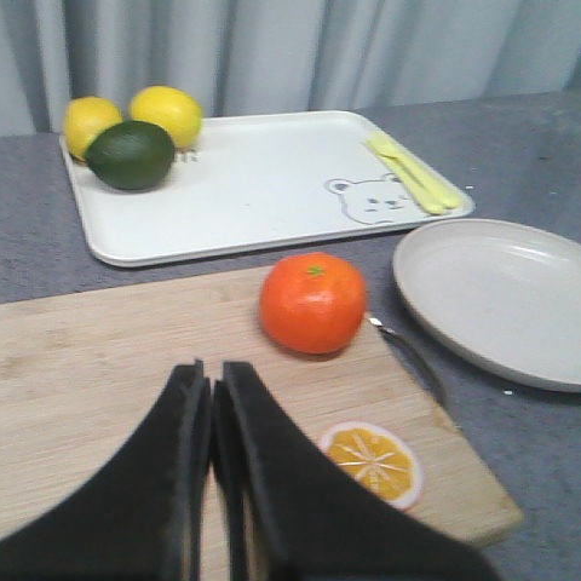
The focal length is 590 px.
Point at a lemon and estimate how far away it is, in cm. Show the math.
Pixel: (160, 105)
Edge pixels: (139, 92), (199, 132)
Apparent size = √((199 − 139)² + (132 − 92)²) = 72 px
True size ≈ 7.6 cm
Depth = focal length × true size / apparent size = 590 × 7.6 / 72 = 62.3 cm
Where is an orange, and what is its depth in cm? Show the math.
Pixel: (314, 293)
Edge pixels: (263, 286), (362, 319)
Apparent size = √((362 − 263)² + (319 − 286)²) = 104 px
True size ≈ 6.6 cm
Depth = focal length × true size / apparent size = 590 × 6.6 / 104 = 37.4 cm
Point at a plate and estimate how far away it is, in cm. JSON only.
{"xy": [505, 291], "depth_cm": 49.6}
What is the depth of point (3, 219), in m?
0.529
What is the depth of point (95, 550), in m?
0.059
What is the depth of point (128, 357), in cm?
38.3
